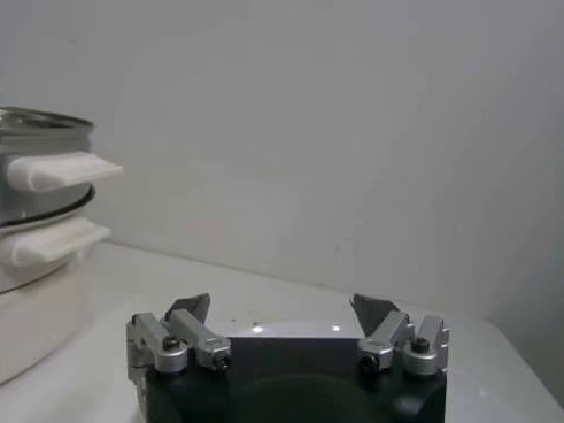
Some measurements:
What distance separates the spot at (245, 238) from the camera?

60.8 centimeters.

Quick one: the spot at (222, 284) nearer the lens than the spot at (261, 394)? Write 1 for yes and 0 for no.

0

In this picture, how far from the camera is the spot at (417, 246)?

57.3 centimeters.

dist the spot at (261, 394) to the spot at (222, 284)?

43.9 centimeters.

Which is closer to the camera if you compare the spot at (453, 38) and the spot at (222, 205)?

The spot at (453, 38).

